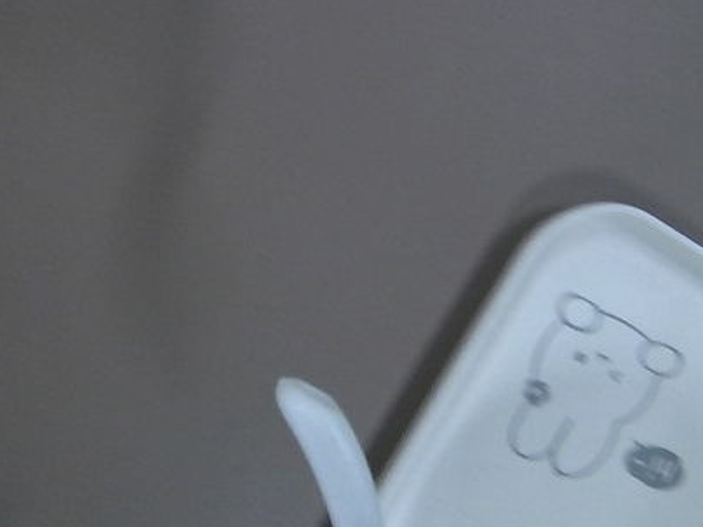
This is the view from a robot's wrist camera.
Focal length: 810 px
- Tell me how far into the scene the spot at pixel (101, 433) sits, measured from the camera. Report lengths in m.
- The camera is 0.267 m from the spot at pixel (101, 433).
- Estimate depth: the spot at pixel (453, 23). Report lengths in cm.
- The depth is 27.3 cm.
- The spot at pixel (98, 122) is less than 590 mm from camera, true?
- yep
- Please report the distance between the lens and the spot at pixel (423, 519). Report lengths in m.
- Roughly 0.299 m.
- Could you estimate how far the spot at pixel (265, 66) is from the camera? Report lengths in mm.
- 261 mm.
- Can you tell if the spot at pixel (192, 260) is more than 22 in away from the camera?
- nope
